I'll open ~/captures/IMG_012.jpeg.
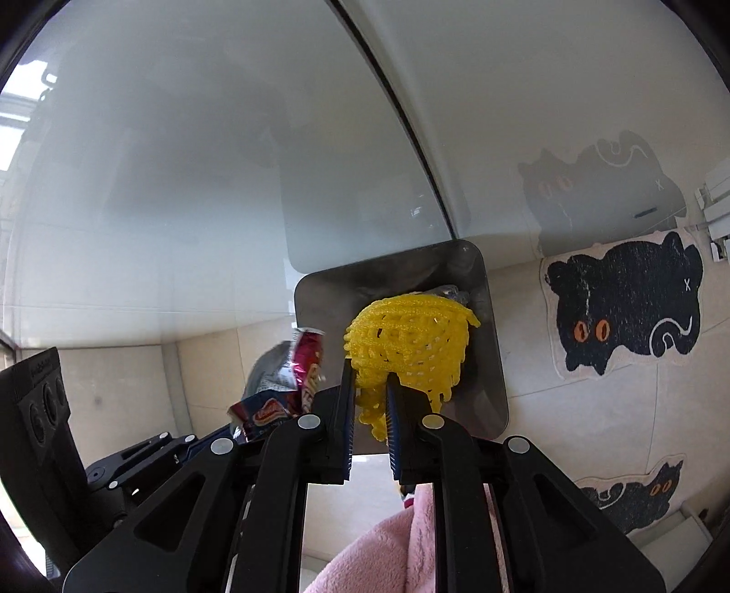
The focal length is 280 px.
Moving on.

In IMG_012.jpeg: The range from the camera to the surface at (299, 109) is 2.9in.
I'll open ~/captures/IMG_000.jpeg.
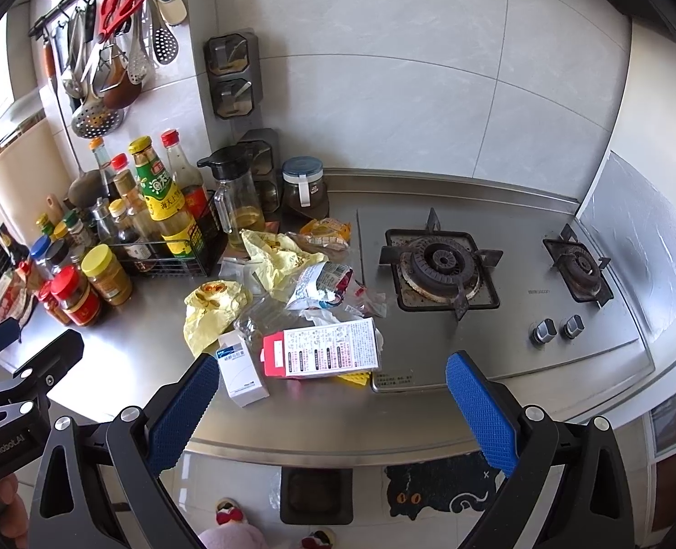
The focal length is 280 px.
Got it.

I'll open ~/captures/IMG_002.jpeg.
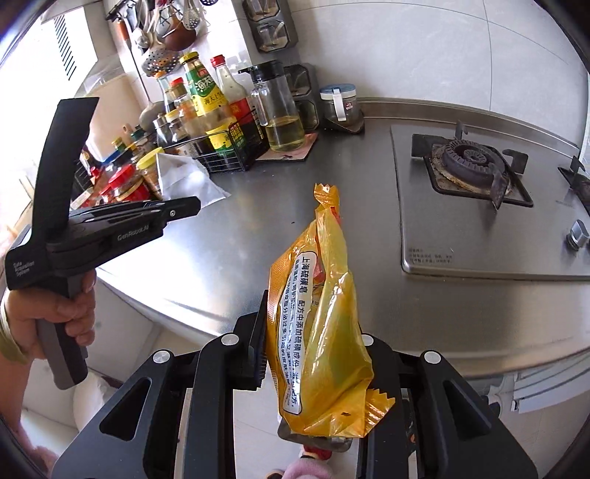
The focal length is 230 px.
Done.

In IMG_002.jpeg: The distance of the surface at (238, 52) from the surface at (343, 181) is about 15.6in.
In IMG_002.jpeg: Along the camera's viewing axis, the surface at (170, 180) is 6.8in out.
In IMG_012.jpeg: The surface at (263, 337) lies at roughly 31.4in from the camera.
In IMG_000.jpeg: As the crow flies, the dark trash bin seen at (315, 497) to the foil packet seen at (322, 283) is 29.6in.
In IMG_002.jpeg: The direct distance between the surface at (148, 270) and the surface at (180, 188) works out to 8.1in.
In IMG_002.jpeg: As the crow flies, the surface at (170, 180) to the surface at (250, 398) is 39.2in.
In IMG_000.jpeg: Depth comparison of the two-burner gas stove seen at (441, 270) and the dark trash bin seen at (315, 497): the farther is the dark trash bin.
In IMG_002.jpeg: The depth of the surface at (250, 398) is 32.3in.
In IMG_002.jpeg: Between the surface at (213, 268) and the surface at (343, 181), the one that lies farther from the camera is the surface at (343, 181).
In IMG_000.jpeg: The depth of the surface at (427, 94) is 19.4in.
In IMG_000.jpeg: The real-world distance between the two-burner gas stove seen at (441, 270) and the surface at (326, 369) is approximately 11.1in.
